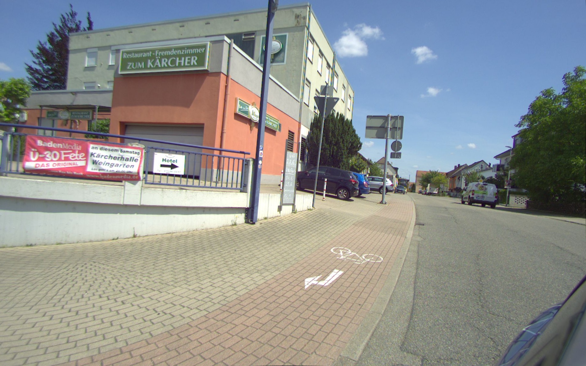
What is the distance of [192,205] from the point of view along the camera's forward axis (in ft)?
21.3

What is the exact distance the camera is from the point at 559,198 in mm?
24337

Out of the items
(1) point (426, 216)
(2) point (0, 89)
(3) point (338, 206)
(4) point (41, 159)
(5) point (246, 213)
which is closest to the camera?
(4) point (41, 159)

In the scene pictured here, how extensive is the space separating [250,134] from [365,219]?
22.0 feet

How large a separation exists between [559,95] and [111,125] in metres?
27.5

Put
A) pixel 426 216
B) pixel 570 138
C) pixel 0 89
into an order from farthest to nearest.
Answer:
1. pixel 570 138
2. pixel 0 89
3. pixel 426 216

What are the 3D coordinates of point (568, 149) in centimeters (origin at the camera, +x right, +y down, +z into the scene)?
(1813, -185, 1969)

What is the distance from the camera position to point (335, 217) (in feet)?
28.5

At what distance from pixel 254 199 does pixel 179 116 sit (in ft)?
20.9

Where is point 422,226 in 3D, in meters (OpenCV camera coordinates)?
(4.39, 1.50, 9.99)

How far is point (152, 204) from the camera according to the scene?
6.14m

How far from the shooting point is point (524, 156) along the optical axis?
23.8 m

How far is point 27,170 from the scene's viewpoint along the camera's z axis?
569cm

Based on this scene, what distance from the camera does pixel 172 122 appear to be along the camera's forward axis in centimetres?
1221

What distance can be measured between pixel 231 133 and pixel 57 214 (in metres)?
7.23

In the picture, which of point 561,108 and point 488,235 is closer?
point 488,235

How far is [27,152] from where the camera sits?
5.67m

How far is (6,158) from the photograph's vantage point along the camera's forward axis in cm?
581

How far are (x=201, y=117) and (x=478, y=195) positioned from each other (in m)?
21.5

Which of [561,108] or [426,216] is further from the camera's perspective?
[561,108]

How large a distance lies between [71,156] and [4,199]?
140 centimetres

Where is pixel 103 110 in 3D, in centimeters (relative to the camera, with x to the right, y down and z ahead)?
(-1047, -372, 1707)

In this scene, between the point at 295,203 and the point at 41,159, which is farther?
the point at 295,203
